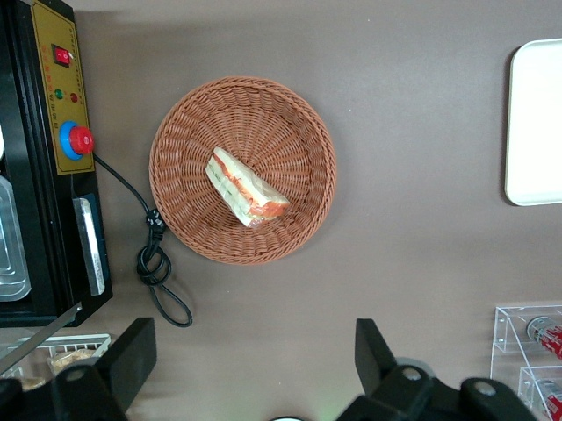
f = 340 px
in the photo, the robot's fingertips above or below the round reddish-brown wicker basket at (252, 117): below
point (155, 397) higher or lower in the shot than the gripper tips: lower
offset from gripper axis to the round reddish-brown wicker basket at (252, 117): 36 mm left and 143 mm up
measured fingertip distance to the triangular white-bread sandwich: 323 mm
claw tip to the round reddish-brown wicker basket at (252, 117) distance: 445 mm
